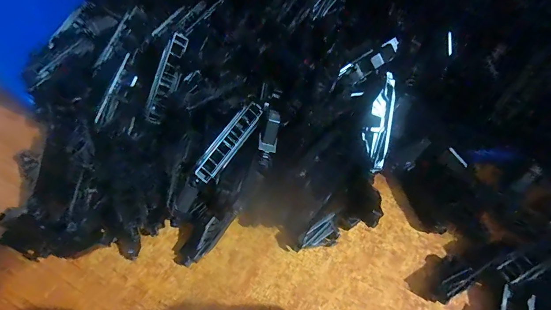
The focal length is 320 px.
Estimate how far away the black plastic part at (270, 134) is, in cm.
26.3
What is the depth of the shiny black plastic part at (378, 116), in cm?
26.5
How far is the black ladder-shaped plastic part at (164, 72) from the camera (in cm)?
26.5
